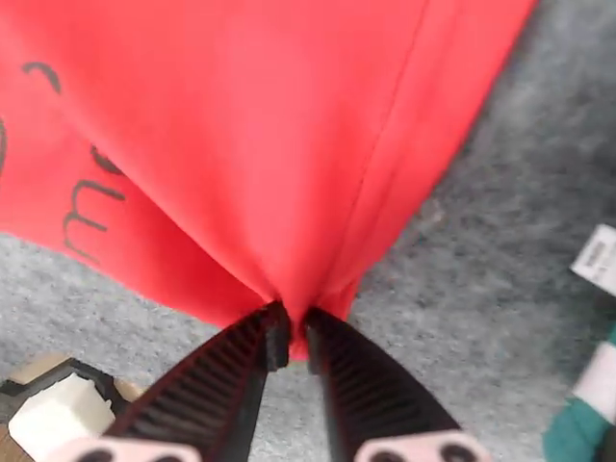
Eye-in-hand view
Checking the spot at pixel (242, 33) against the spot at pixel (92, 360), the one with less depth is the spot at pixel (242, 33).
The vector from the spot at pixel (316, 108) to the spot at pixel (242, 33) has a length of 2.2 cm.
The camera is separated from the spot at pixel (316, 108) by 9.4 cm.
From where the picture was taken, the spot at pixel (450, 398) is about 15.3 cm away.
